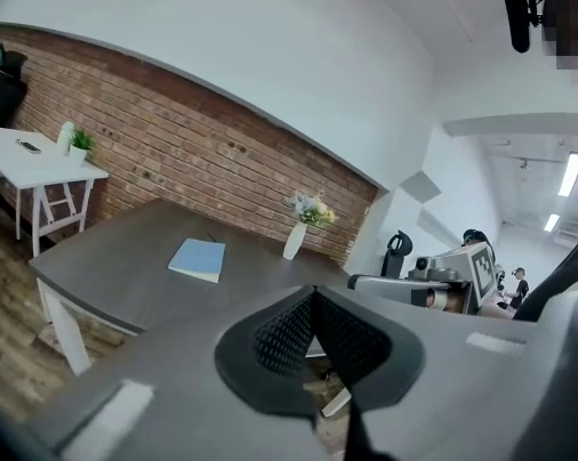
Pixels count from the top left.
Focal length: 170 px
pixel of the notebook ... <198, 260>
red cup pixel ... no red cup in this image
